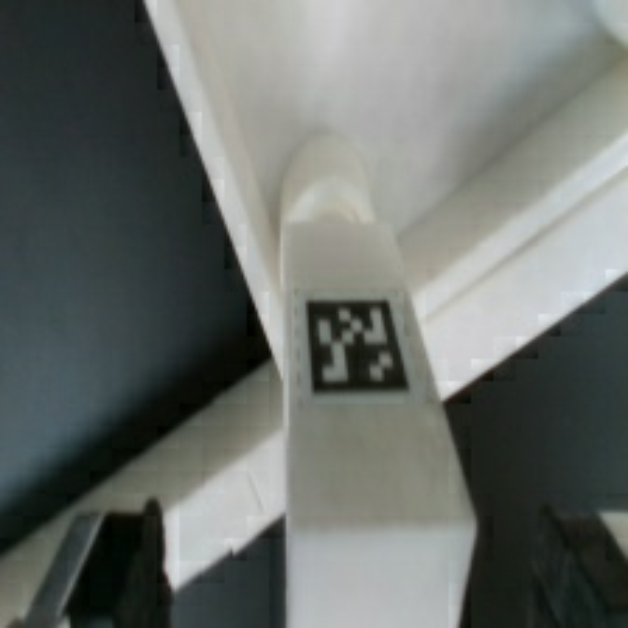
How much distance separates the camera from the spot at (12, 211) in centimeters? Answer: 15.8 cm
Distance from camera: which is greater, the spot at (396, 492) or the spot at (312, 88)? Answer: the spot at (312, 88)
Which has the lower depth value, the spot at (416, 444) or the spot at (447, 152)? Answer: the spot at (416, 444)
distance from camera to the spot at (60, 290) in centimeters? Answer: 16.8 cm
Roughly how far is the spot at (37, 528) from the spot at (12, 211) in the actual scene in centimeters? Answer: 8.8 cm
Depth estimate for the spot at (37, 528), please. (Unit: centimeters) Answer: 20.0 cm
